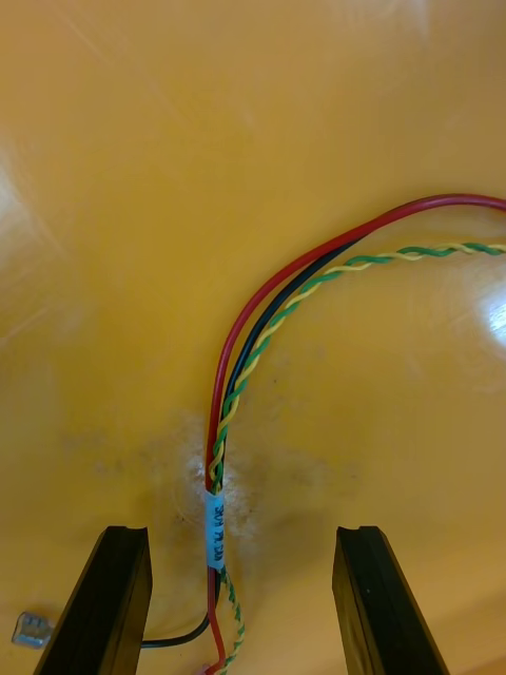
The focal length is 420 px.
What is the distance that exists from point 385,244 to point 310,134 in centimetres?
2.8

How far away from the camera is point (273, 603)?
134 mm

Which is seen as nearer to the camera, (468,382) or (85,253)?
(85,253)

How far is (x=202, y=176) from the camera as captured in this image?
80 mm

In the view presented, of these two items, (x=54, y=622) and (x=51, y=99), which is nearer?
(x=51, y=99)

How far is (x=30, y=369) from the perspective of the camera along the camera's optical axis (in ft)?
0.30

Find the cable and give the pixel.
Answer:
[276, 305]

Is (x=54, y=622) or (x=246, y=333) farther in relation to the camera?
(x=54, y=622)

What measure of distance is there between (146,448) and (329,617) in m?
0.09

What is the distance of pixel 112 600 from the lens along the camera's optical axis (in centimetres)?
8.1

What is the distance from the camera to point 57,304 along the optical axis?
0.09 metres

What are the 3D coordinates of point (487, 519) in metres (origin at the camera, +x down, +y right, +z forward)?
(0.057, 0.076, 0.128)

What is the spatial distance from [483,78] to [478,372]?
2.58 inches

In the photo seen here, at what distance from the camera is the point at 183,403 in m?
0.10

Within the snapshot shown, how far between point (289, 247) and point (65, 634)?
8.4 cm

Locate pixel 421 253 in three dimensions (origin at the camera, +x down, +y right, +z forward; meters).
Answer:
(-0.018, 0.039, 0.090)

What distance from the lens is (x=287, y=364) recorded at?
0.10m

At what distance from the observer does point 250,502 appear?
0.12 metres
